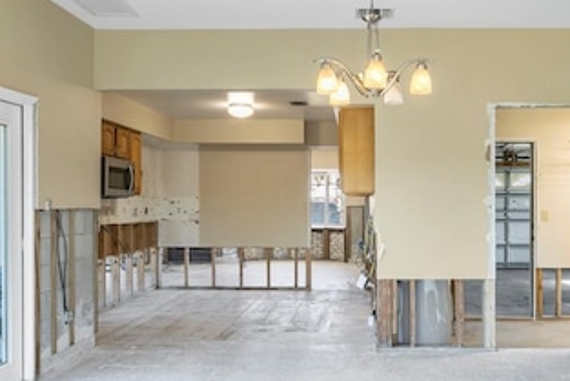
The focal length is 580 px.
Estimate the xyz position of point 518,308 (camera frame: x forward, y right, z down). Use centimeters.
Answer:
(682, 285, 144)

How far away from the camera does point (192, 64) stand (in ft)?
16.9

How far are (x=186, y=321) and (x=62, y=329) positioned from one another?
5.19 ft

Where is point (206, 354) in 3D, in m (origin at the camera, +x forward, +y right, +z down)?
(4.89, -0.62, 1.34)

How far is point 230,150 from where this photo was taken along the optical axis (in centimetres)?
876

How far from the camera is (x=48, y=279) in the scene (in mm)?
4648

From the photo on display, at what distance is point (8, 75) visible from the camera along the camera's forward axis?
4064 mm

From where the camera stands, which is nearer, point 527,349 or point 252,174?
point 527,349

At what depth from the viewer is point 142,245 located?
8227 mm

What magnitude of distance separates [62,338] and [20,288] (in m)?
0.72

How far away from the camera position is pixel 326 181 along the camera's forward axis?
12.9 metres

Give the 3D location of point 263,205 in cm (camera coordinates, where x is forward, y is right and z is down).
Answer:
(863, -29, 21)

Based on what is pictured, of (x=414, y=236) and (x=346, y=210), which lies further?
(x=346, y=210)

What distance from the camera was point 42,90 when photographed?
447 centimetres

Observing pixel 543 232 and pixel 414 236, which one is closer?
pixel 414 236

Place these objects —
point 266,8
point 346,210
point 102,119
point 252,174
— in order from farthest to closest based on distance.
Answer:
1. point 346,210
2. point 252,174
3. point 102,119
4. point 266,8

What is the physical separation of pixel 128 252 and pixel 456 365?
4752 millimetres

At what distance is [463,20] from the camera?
458 cm

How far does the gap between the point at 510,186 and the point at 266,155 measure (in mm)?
5541

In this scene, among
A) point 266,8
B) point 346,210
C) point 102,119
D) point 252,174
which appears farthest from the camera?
point 346,210

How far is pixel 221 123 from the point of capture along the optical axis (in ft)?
26.8

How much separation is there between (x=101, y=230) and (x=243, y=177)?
2.41 metres

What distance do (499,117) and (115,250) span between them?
4.80 meters
